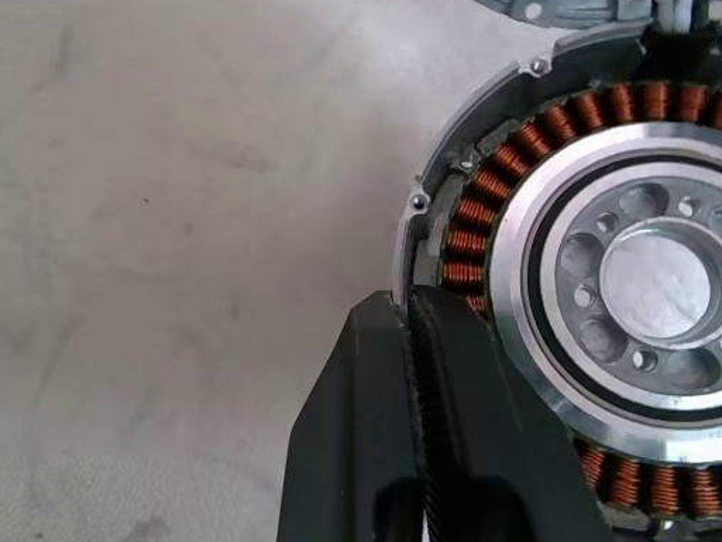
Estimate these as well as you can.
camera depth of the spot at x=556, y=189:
9.9cm
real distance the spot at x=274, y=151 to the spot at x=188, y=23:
3.2cm
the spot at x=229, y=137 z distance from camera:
11.4cm
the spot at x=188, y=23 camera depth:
11.3cm
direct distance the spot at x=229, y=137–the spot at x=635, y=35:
8.0cm
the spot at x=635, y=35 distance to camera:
10.3cm
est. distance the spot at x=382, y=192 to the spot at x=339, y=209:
1.1cm
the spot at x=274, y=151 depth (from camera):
11.6cm
